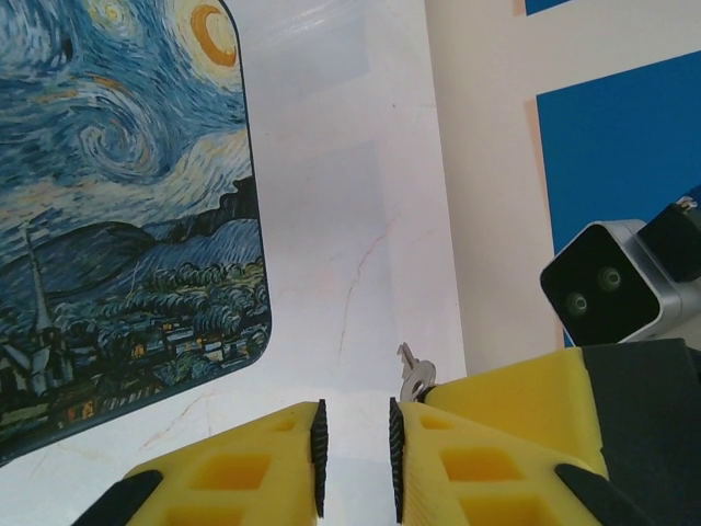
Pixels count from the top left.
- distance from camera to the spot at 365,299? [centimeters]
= 37.3
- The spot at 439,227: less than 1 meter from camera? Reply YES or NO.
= YES.
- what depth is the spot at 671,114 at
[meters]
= 0.516
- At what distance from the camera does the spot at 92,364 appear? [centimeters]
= 10.0
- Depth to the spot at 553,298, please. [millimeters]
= 182
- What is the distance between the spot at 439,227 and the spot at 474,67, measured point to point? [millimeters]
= 253
